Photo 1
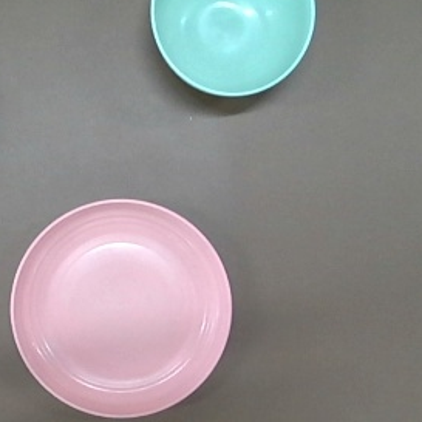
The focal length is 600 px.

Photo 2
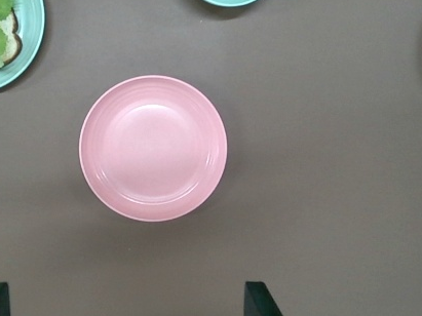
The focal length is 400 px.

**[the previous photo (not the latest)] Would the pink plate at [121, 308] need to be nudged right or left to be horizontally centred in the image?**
right

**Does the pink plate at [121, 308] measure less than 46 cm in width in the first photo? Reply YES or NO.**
YES

